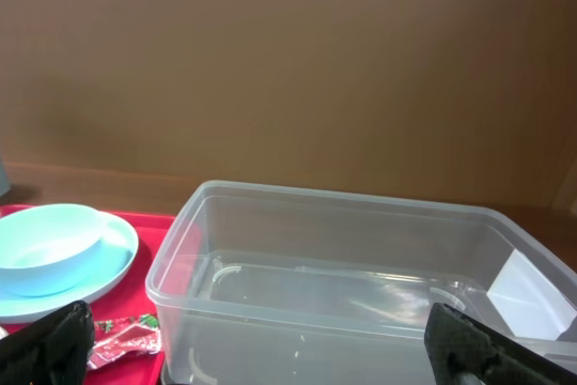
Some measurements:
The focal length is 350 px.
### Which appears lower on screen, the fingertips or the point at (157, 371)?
The point at (157, 371).

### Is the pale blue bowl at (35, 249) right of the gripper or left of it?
Left.

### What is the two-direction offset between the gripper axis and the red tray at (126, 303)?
Left by 5.2 inches and down by 6.6 inches.

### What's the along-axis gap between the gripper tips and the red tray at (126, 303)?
7.4 inches.

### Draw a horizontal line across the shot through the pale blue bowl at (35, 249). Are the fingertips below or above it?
Below.

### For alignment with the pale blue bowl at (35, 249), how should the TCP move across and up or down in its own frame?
Left by 10.3 inches and down by 6.1 inches.

